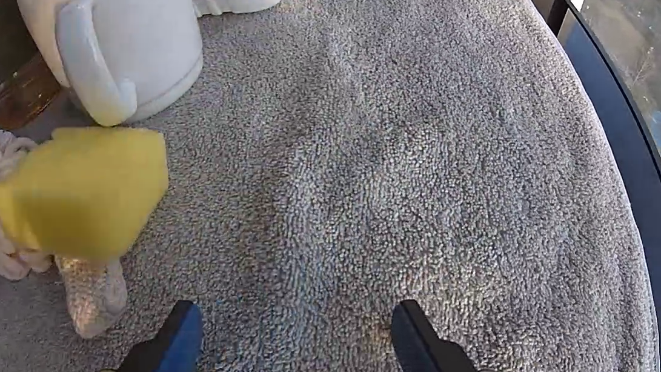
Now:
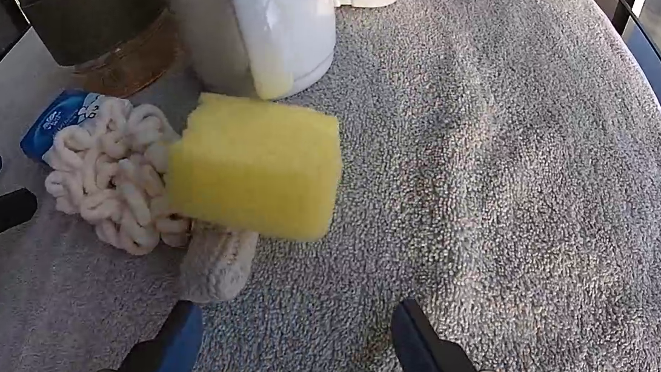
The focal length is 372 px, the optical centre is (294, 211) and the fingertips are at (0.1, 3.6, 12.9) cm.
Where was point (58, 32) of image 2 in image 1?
out of view
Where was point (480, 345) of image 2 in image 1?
[313, 371]
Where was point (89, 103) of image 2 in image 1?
out of view
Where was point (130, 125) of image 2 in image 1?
[4, 159]
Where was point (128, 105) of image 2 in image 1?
[9, 138]
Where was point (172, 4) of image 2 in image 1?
[37, 39]
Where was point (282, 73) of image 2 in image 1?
[118, 100]
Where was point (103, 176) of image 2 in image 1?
out of view
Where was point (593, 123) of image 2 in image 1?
[488, 113]
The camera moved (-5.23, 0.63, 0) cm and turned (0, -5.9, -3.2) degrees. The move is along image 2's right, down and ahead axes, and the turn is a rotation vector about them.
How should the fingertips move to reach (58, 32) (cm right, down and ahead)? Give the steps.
Match in image 1: out of view, so can't triangulate
Estimated depth ≈ 16.2 cm
Right of the camera ≈ -13.4 cm
Down from the camera ≈ -10.2 cm
From the fingertips = (right, down, depth) - fingertips = (-13.4, -10.2, 16.2) - (0.1, 3.6, 12.9) = (-13.5, -13.8, 3.3) cm
If I closed now, would that point be between the fingertips? no
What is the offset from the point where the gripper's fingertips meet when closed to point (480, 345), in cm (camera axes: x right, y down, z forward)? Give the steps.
Match in image 1: (313, 371)
Lens distortion: too large to triangulate
Estimated depth ≈ 11.7 cm
Right of the camera ≈ 6.7 cm
Down from the camera ≈ 4.9 cm
From the fingertips = (right, down, depth) - fingertips = (6.7, 4.9, 11.7) - (0.1, 3.6, 12.9) = (6.6, 1.3, -1.2) cm
If I closed now, would that point be between the fingertips? no
